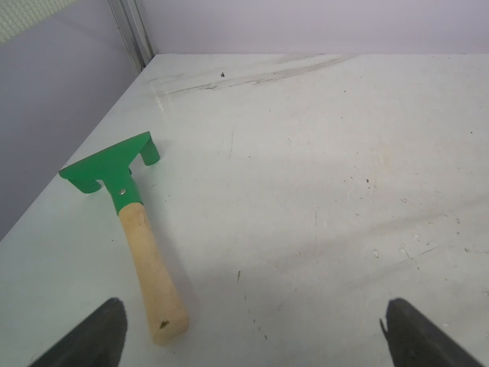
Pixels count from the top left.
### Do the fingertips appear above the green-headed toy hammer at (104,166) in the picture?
no

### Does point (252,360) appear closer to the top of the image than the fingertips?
no

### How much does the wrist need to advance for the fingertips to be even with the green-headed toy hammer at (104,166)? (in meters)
0.126

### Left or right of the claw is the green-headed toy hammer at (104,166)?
left

